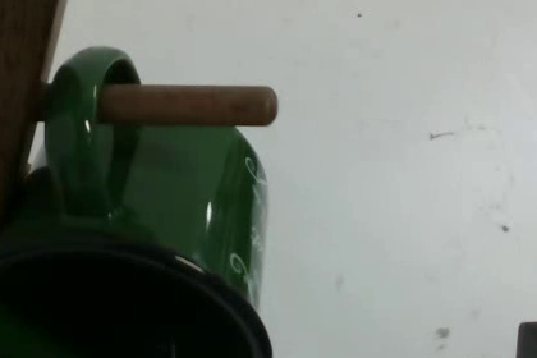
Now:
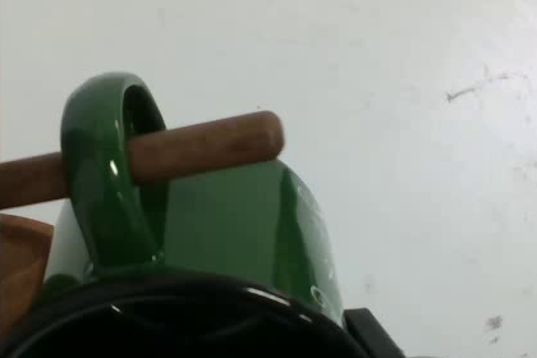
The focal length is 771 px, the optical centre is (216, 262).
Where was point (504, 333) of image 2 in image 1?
[450, 342]
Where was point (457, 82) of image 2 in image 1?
[440, 125]
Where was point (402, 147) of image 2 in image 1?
[384, 170]
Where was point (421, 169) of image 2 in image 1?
[398, 192]
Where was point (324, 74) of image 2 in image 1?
[325, 96]
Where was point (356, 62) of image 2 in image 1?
[355, 91]
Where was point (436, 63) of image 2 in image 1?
[425, 105]
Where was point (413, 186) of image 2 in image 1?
[389, 204]
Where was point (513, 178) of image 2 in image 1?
[477, 215]
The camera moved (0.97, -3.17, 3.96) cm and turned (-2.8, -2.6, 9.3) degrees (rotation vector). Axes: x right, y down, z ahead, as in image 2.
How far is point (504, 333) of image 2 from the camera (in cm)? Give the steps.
Same point in image 1: (450, 342)
Lens distortion: small
With the camera's turn undone = (450, 342) rotated by (2.8, 2.6, -9.3) degrees = (495, 263)
Disparity in y = 263 - 333 = -70 px
Pixels from centre = 263 - 262 = 1 px
Depth = (focal length × move down - pixels from centre × move ahead) / disparity = (771 × (-3.17) - 1 × 3.96) / (-70) = (-2444.07 - 3.96) / (-70) = -2448.03 / (-70) = 35.0 cm
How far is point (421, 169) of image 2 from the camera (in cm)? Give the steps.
Same point in image 1: (398, 192)
Lens distortion: small
With the camera's turn undone = (398, 192) rotated by (2.8, 2.6, -9.3) degrees = (419, 121)
Disparity in y = 121 - 169 = -48 px
Pixels from centre = 121 - 262 = -141 px
Depth = (focal length × move down - pixels from centre × move ahead) / disparity = (771 × (-3.17) - (-141) × 3.96) / (-48) = (-2444.07 - (-558.36)) / (-48) = -1885.71 / (-48) = 39.3 cm
